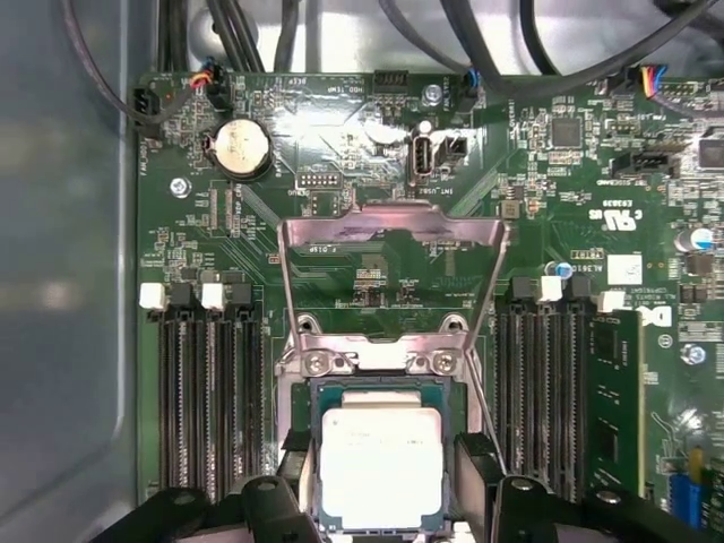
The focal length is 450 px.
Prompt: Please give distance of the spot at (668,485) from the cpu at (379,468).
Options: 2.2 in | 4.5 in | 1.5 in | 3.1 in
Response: 4.5 in

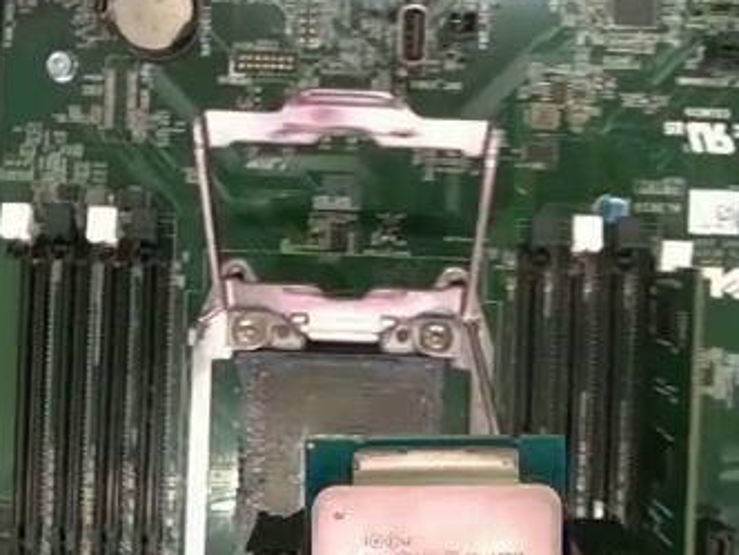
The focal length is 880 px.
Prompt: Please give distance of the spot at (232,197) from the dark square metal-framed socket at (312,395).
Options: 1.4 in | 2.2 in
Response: 2.2 in

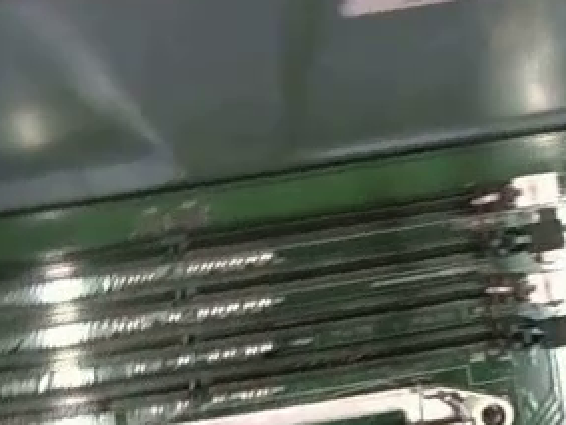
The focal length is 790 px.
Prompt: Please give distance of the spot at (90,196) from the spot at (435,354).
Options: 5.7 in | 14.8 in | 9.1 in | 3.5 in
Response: 3.5 in

